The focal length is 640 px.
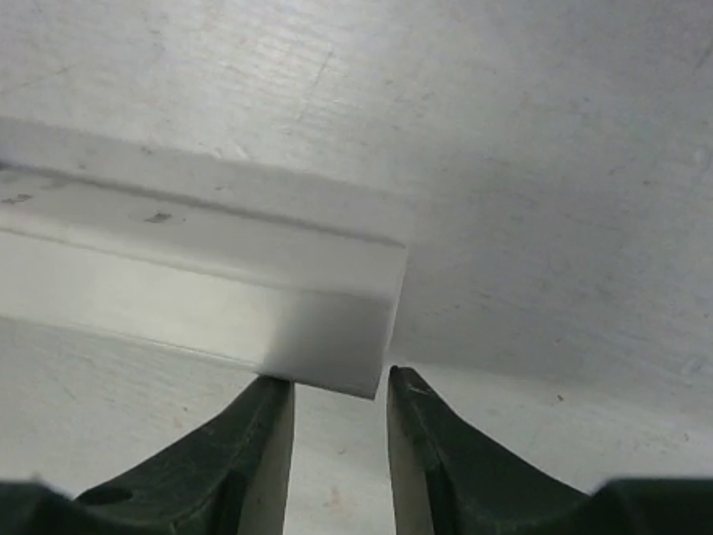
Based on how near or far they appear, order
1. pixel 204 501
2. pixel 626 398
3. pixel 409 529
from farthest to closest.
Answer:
pixel 626 398 → pixel 409 529 → pixel 204 501

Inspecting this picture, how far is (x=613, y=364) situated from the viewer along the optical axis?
14.8 cm

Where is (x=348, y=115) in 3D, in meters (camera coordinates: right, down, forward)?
(-0.002, -0.030, 0.129)

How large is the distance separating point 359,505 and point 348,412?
39 mm

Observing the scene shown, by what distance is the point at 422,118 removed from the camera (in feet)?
0.416

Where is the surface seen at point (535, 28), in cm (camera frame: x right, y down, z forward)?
(3.2, -4.2, 11.4)

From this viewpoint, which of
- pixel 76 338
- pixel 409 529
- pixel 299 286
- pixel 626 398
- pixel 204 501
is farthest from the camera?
pixel 76 338

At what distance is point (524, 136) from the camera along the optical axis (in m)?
0.125

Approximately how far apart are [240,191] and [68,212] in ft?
0.118

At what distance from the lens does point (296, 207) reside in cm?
14.2

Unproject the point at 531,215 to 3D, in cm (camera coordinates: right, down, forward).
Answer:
(3.6, -1.1, 13.3)

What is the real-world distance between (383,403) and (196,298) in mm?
66

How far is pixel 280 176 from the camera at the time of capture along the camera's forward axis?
13.9 cm

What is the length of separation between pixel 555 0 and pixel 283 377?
85 mm

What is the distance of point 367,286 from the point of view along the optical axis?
121mm

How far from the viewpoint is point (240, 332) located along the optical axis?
0.409ft

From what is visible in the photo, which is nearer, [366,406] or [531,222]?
[531,222]

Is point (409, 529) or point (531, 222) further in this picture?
point (531, 222)

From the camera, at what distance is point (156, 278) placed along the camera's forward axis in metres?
0.124

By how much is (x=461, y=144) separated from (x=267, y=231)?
45mm

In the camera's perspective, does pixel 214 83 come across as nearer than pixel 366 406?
Yes

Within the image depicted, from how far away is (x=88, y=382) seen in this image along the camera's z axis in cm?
18.8
